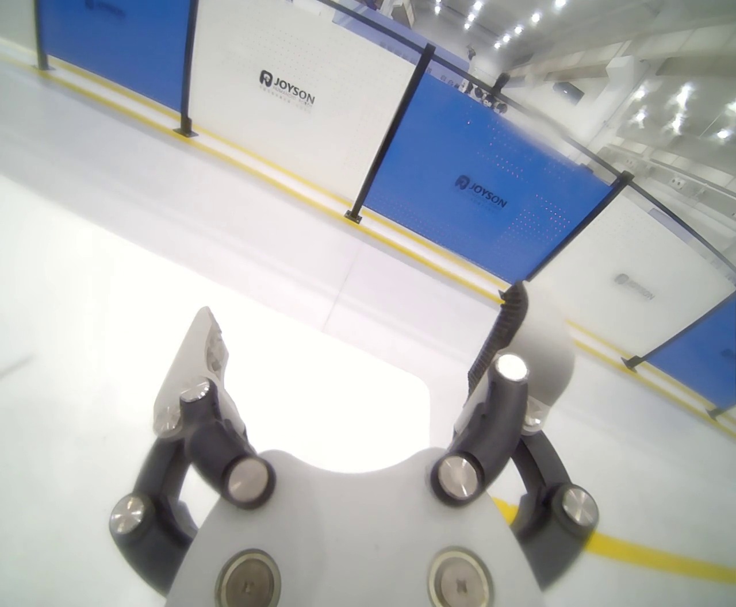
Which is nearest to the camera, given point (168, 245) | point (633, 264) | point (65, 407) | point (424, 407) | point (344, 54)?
point (65, 407)

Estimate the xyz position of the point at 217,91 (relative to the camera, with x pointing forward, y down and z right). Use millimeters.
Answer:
(1918, -1453, -1032)

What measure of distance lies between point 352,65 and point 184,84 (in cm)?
128.6

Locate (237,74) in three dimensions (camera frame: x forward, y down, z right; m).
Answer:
(1.819, -1.499, -0.839)

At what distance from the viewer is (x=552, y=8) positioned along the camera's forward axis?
13.025 ft

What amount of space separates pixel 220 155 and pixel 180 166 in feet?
1.122

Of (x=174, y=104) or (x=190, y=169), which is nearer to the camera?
(x=190, y=169)

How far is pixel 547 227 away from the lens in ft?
6.369

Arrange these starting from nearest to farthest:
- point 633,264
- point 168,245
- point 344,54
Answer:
point 168,245 → point 344,54 → point 633,264

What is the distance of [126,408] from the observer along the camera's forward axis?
30.9 cm

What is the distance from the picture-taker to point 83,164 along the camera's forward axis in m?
1.513

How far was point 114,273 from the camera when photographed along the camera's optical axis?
41.6 centimetres

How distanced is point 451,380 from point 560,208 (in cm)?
145.4

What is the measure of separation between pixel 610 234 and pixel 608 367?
1105 mm

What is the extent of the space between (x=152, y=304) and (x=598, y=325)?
3.055 meters

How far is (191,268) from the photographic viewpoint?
51.05 inches

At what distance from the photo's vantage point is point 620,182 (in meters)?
1.680

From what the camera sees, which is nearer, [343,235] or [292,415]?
[292,415]

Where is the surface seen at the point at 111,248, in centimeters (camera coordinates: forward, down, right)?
(44.5, -7.6, -41.4)

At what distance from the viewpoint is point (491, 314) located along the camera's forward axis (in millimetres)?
1958

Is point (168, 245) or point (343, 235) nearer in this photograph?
point (168, 245)

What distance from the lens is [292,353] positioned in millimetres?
445

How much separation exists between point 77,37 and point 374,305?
3209 mm
